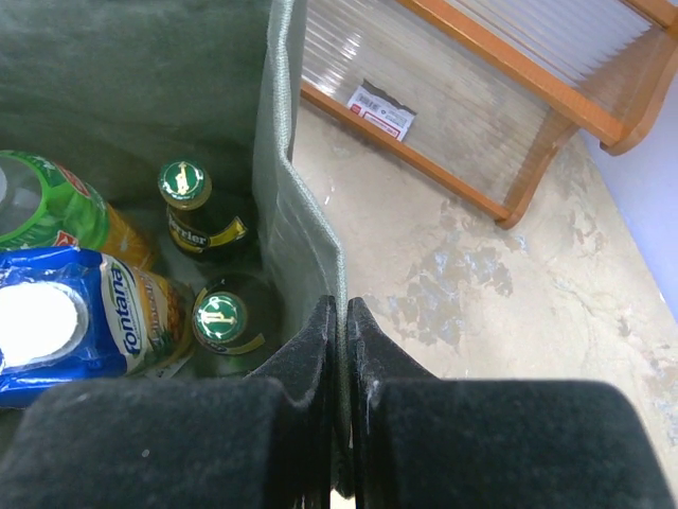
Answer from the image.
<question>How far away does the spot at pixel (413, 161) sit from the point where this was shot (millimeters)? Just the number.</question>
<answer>436</answer>
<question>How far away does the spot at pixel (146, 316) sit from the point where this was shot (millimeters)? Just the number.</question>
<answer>241</answer>
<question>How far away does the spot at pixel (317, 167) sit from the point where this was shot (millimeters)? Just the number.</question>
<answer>442</answer>
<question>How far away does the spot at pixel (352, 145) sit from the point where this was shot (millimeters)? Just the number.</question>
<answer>452</answer>
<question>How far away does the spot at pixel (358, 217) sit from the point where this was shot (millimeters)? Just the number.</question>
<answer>444</answer>
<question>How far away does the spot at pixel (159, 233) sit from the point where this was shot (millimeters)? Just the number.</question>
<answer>389</answer>
